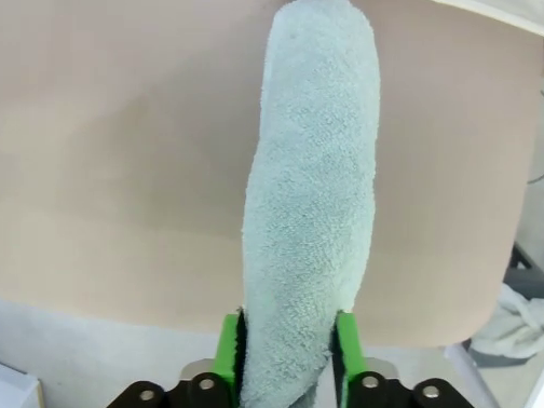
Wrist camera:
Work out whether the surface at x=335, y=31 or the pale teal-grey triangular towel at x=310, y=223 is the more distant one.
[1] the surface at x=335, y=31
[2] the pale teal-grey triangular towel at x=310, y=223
1
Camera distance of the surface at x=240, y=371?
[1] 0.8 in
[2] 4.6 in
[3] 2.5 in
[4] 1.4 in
2
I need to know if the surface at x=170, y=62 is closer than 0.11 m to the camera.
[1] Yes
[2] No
2
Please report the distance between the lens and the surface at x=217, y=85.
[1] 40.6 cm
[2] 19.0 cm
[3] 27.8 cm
3
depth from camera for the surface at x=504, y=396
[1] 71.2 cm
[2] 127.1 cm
2
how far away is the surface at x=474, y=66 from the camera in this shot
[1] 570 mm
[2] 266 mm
2
